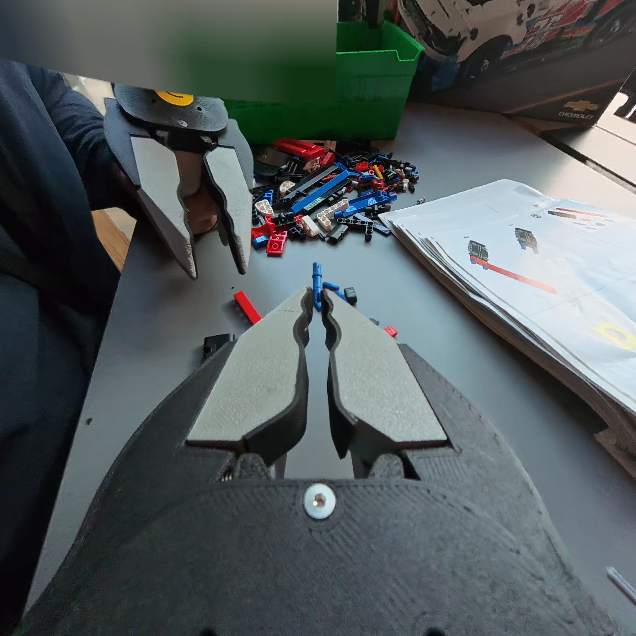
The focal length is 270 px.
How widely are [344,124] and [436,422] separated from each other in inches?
17.73

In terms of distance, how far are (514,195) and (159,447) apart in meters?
0.407

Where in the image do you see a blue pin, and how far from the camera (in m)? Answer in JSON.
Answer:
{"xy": [316, 275], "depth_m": 0.149}

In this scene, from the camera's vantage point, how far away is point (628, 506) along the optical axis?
14.5 centimetres

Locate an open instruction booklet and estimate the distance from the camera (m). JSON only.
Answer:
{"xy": [516, 258], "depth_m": 0.238}

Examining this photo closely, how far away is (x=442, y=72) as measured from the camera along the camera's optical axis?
18.33 inches

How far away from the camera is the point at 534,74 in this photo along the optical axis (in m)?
0.420

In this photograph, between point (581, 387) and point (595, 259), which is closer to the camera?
point (581, 387)

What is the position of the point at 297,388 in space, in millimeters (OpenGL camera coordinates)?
(-6, -21, -78)

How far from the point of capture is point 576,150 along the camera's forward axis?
386 mm

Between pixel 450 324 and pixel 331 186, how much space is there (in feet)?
0.707

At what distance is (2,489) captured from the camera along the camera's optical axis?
18.7cm

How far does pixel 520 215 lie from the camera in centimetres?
28.6

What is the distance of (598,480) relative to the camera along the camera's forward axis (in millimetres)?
152

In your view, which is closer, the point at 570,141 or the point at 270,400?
the point at 270,400

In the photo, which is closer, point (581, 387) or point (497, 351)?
point (581, 387)

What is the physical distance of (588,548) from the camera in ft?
0.443

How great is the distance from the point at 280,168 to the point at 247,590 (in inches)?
14.34

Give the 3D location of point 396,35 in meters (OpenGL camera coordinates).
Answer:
(0.120, 0.430, -0.407)

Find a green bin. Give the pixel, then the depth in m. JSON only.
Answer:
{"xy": [371, 76], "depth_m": 0.345}
